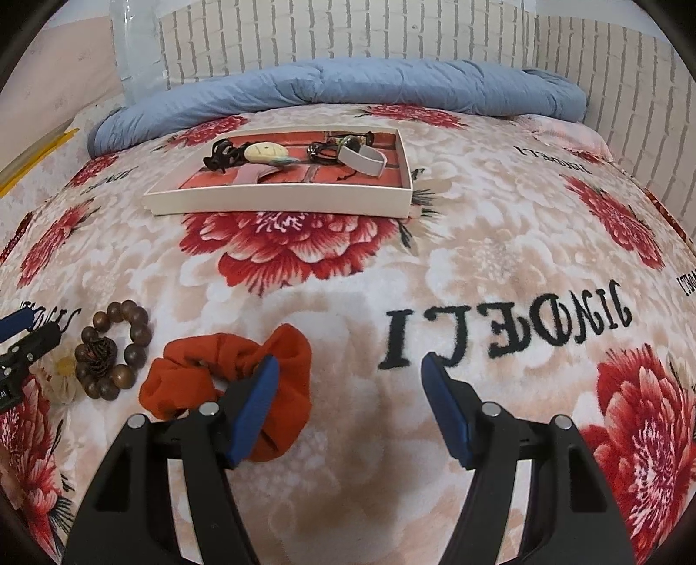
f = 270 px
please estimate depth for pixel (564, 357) 5.8 in
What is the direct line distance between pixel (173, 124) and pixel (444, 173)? 34.4 in
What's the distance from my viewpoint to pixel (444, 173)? 13.3 in
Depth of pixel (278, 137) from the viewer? 16.4 in
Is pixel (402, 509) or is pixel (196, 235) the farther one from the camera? Pixel (196, 235)
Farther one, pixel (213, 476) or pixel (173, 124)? Pixel (173, 124)
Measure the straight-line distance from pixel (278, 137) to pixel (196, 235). 10.6 in
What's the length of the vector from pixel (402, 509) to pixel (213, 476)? 3.9 in
